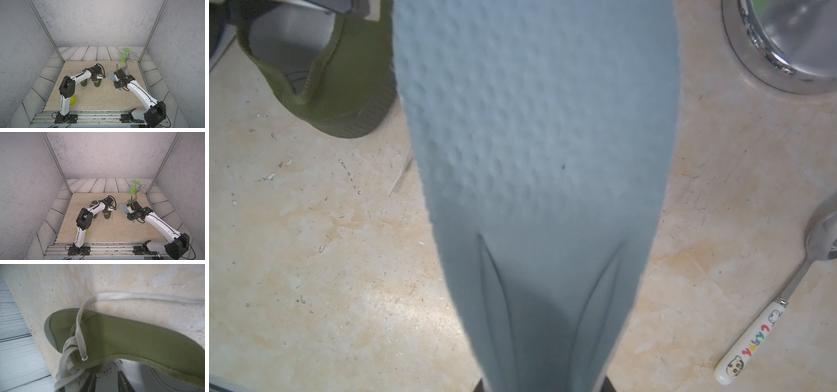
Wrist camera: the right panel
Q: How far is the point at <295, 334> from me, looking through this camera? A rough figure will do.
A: It's 27 centimeters away.
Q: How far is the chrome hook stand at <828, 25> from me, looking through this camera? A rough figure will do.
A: It's 20 centimeters away.
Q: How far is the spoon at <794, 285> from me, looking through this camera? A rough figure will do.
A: It's 21 centimeters away.
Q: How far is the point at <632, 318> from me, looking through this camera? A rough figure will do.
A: It's 23 centimeters away.
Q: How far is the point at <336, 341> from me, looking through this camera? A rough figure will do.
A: It's 26 centimeters away.
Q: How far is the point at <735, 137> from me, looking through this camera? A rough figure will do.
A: It's 23 centimeters away.
